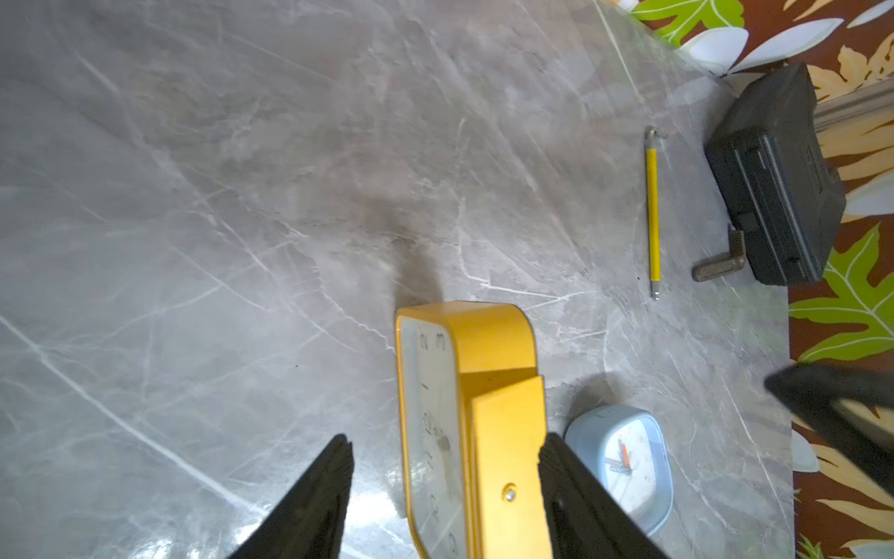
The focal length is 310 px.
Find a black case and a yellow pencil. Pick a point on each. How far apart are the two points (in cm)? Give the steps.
Black case: pixel (780, 189), depth ≈ 38.9 cm
Yellow pencil: pixel (650, 132), depth ≈ 36.1 cm
Offset in the image plane ≈ 18.8 cm
Depth offset = 38.9 - 36.1 = 2.8 cm
Total distance = sqrt(offset in the image plane^2 + depth offset^2) = sqrt(18.8^2 + 2.8^2) = 19.0 cm
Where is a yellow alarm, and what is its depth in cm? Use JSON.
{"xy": [473, 410], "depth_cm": 12.8}
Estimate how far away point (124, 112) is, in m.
0.160
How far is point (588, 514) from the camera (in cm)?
6.6
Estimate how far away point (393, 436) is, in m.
0.215
